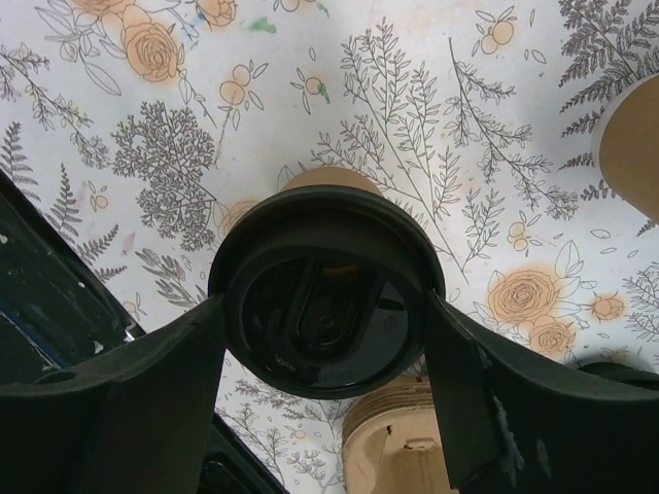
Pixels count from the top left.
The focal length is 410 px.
Estimate the real-world distance between point <487, 361> and point <562, 179>.
=> Around 0.175 metres, point to point.
what depth is point <291, 197> at
=> Around 0.134 metres.
Tell me whether point <154, 102> is closer to the camera than point <487, 361>. Return a boolean.
=> false
Tell me if point <483, 164> is nearer to the camera than 0.091 metres. Return a boolean.
=> false
